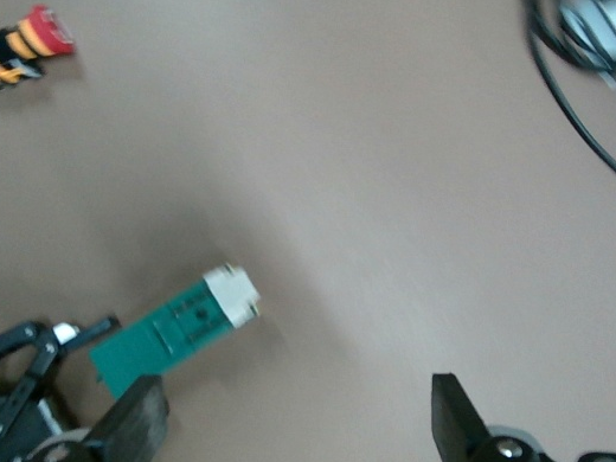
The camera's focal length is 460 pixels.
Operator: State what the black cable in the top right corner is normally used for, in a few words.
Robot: Carrying power or signals
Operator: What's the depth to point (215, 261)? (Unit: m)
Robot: Looks like 0.376 meters.
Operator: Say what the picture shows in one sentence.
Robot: A blurry view of a plain greyish-beige surface shows a teal and white block-shaped object near black gripper parts, with a red, yellow and black object at the top left and a coiled black cable at the top right.
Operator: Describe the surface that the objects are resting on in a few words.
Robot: A plain, smooth greyish-beige surface
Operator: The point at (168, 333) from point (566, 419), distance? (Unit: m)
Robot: Close to 0.326 meters.
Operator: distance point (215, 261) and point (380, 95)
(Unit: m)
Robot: About 0.195 meters.
